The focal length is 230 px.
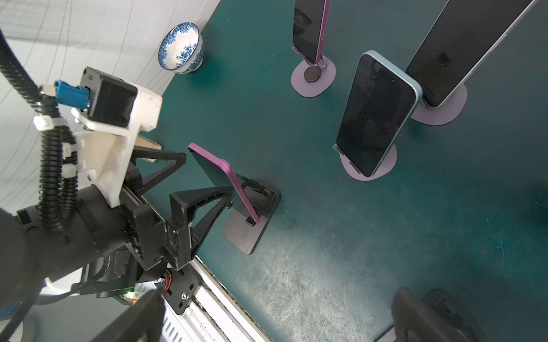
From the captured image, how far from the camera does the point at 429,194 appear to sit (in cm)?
33.4

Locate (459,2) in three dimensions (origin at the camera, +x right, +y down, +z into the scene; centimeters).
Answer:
(19.9, -16.9, 24.9)

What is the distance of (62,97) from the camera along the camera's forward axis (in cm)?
15.1

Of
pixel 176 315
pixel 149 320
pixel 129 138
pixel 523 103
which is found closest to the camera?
pixel 149 320

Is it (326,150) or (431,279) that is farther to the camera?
(326,150)

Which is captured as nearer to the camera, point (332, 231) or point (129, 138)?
point (129, 138)

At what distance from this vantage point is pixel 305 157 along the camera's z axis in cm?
42.0

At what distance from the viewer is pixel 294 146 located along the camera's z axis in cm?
43.4

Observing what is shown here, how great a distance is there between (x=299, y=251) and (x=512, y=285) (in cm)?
26.3

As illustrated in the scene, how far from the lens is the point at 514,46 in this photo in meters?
0.344

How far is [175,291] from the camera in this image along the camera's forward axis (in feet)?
1.417

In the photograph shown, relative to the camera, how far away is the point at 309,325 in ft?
1.139

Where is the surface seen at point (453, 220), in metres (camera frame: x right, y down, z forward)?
(0.243, 0.062, 0.316)

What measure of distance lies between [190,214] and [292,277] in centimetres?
22.5

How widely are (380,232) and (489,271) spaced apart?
12.7 centimetres

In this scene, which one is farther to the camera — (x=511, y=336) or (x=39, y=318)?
(x=39, y=318)

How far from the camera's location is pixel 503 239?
0.958 ft

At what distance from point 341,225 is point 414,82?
8.75 inches

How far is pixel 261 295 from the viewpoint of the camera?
0.384 meters

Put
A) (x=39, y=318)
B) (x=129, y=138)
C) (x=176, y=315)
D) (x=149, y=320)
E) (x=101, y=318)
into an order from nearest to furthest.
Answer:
(x=149, y=320)
(x=129, y=138)
(x=176, y=315)
(x=101, y=318)
(x=39, y=318)

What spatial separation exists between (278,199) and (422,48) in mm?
288

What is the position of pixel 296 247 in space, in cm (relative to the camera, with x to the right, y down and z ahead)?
(3.7, 11.7, 38.5)

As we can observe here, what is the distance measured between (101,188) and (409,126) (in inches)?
15.88
